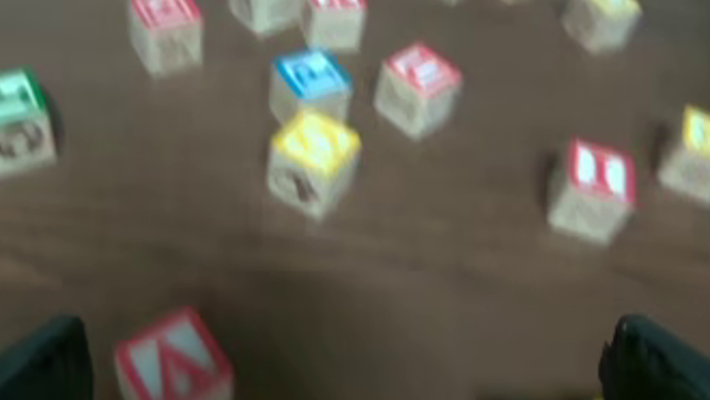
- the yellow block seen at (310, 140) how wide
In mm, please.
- 32 millimetres
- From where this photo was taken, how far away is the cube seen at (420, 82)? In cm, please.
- 34.8 centimetres
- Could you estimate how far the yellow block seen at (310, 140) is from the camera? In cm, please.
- 30.8 centimetres
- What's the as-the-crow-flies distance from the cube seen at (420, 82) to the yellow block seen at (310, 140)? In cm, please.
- 7.1 centimetres
